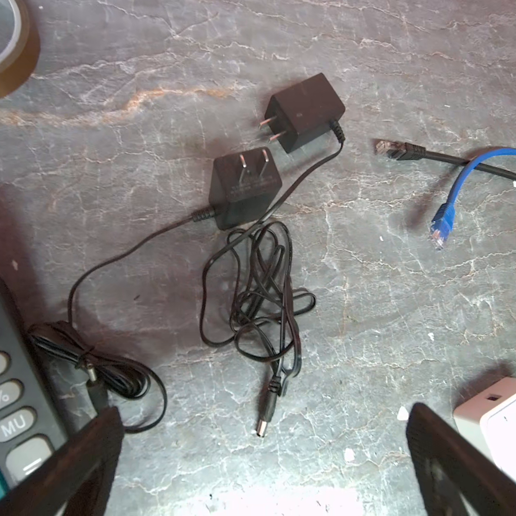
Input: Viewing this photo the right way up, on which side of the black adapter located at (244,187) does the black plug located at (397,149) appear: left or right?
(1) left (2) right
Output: (2)
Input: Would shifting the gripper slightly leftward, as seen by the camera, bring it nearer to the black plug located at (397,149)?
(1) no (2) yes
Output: (1)
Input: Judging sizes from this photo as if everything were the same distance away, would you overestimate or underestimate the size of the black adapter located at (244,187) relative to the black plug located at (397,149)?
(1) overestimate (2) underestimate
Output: (1)
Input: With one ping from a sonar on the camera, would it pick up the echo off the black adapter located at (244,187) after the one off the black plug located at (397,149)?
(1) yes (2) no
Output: (2)
